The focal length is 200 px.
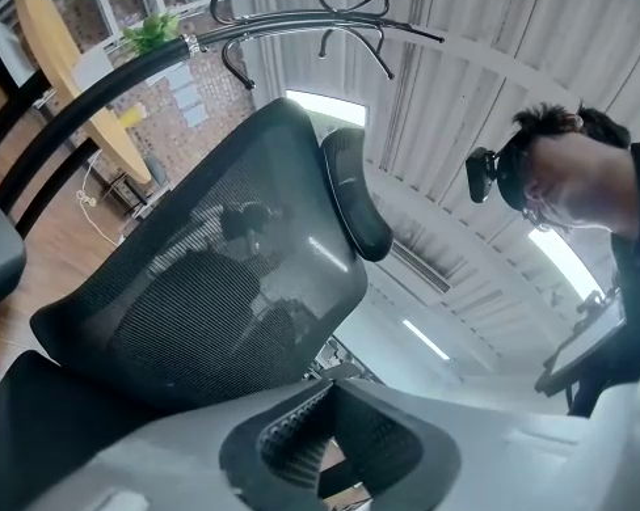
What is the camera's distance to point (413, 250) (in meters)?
2.777

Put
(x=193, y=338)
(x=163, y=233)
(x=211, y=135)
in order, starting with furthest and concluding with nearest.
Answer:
(x=211, y=135), (x=193, y=338), (x=163, y=233)

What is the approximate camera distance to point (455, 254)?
2202mm

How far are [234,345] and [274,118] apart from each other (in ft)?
1.155

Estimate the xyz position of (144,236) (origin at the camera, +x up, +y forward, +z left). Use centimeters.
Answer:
(2.4, 17.5, 18.7)

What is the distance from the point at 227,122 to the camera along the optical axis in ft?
7.873

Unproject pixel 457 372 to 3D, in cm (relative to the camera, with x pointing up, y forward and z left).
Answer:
(-226.6, 299.2, -270.3)

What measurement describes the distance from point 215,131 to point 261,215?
2.967m

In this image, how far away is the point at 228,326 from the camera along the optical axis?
10.42 inches

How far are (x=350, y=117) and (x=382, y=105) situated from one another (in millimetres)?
556

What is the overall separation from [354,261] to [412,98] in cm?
199.3

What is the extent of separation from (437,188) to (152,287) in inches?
95.28

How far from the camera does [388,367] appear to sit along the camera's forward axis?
11.306 ft

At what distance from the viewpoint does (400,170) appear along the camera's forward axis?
218.2 centimetres

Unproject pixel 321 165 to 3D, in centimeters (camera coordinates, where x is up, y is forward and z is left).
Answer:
(17.3, 36.8, -0.3)

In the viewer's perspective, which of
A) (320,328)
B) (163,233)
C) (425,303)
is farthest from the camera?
(425,303)

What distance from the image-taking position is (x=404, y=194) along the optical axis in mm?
2243

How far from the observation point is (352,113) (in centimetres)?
156.7

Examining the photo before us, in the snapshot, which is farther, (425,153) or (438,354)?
(438,354)

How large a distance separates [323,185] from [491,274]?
2.232 meters

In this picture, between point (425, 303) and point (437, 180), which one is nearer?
point (437, 180)

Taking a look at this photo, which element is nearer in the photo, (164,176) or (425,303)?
(164,176)

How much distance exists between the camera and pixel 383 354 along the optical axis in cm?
355.5
